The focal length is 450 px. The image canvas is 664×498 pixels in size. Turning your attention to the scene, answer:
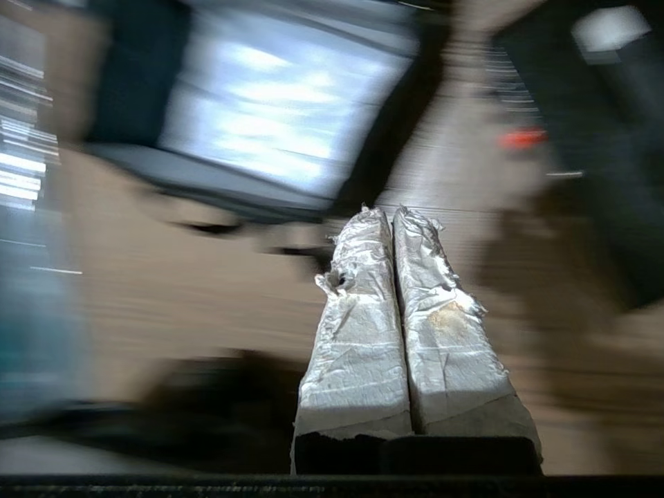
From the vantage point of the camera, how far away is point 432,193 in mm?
528

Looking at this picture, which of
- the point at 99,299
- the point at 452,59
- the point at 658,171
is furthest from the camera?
the point at 99,299

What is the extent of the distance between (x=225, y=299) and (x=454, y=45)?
0.43 meters

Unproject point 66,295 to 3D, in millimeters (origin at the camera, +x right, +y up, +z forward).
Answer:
(-395, -70, 676)

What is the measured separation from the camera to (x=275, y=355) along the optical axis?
610 millimetres

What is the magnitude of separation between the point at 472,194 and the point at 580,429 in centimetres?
31.7

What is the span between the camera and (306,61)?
1.726 ft

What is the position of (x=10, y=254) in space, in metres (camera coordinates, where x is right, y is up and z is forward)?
(-0.483, -0.009, 0.685)

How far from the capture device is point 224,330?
2.041 ft

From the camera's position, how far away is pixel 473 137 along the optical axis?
0.51m

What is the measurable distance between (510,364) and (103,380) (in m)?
0.58

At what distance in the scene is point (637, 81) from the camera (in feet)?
1.05

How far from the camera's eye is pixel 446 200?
0.53m

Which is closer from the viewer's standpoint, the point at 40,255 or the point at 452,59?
the point at 452,59

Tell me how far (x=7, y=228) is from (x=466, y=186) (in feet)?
2.17

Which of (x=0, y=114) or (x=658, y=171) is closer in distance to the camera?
(x=658, y=171)

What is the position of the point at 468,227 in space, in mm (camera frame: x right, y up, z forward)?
(162, 25, 525)

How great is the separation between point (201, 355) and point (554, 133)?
20.55 inches

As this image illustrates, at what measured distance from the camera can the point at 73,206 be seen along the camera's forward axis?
65.2cm

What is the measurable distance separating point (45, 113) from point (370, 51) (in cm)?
46.4

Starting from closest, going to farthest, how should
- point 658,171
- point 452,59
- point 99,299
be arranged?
point 658,171 → point 452,59 → point 99,299

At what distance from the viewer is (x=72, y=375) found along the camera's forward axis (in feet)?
2.27
